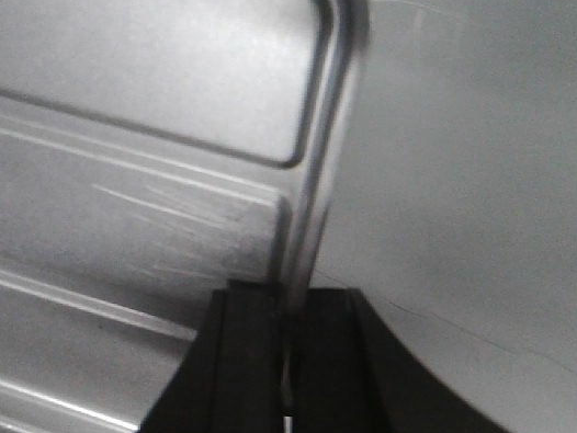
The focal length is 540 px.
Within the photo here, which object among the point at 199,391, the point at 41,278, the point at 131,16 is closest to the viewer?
the point at 199,391

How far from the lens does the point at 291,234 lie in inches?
4.46

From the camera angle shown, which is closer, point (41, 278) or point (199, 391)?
point (199, 391)

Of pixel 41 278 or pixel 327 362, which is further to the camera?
pixel 41 278

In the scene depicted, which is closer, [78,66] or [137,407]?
[78,66]

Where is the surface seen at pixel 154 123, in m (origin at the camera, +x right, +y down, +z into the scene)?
(-0.028, -0.019, 0.111)

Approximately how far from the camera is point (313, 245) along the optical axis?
11.3 centimetres

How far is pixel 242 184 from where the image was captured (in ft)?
0.37

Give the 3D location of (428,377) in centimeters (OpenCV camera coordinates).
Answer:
(2.1, 2.4, 8.3)

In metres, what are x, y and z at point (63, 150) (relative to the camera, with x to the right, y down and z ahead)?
(-0.049, -0.014, 0.117)

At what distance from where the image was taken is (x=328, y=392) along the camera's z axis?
0.09 meters

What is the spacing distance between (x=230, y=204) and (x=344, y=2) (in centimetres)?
4.6

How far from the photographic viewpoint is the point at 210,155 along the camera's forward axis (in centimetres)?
11.1

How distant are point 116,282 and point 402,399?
75 mm

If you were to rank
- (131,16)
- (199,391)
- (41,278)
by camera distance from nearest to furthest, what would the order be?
1. (199,391)
2. (131,16)
3. (41,278)

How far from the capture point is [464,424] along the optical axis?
71 mm

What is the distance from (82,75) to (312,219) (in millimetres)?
56

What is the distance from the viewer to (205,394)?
8.1 centimetres

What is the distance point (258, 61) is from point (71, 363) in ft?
0.29

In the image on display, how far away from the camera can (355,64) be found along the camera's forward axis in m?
0.10

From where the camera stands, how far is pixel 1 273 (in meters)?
0.13

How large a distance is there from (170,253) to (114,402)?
0.05 meters
